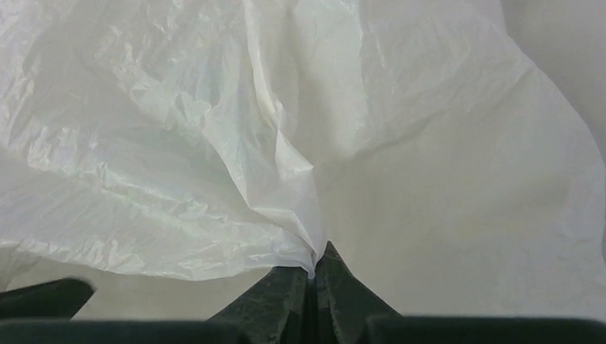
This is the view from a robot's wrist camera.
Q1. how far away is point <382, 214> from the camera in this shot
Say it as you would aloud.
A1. nineteen centimetres

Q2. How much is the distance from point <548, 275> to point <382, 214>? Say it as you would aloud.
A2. eight centimetres

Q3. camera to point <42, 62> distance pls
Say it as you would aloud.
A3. twenty centimetres

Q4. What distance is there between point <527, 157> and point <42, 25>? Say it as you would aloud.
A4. twenty-two centimetres

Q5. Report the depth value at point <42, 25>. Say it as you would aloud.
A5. nineteen centimetres

